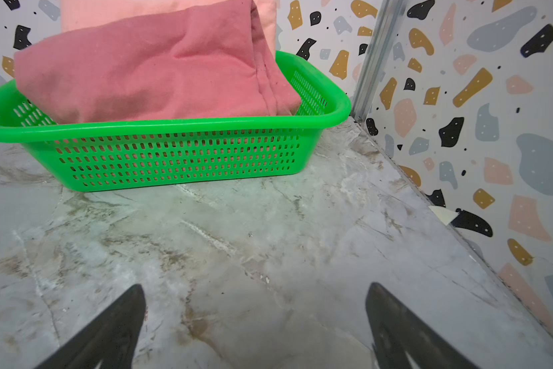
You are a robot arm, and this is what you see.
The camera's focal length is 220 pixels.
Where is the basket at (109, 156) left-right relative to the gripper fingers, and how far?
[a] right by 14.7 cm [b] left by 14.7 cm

[b]

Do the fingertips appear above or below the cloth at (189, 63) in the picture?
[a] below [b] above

[a]

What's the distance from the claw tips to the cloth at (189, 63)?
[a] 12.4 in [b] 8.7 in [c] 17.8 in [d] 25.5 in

[b]

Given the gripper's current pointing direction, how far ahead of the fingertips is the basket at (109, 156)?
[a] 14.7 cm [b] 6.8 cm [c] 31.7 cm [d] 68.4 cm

[a]

